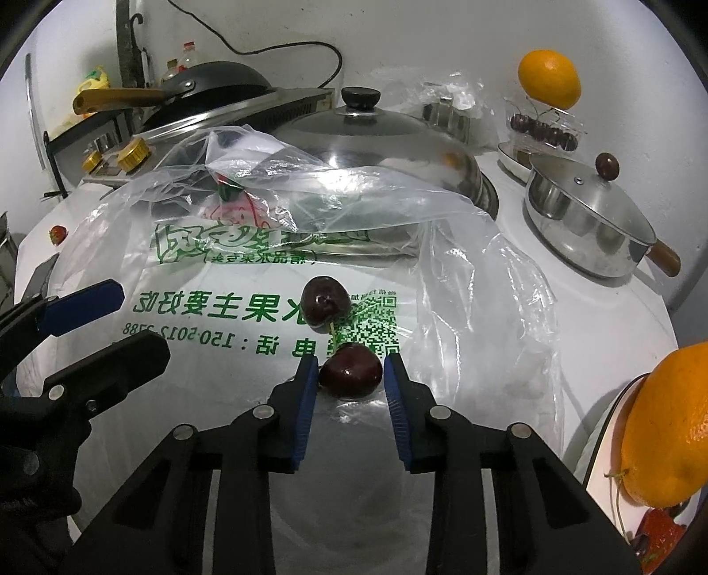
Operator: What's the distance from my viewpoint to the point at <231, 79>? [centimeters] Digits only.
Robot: 34.8
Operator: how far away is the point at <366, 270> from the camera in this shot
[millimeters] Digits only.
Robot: 188
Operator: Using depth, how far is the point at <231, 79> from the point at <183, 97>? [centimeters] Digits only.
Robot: 9.5
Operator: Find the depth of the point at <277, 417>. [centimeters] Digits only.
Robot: 7.5
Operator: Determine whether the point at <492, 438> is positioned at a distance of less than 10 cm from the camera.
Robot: yes
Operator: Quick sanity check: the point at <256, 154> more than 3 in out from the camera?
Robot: yes
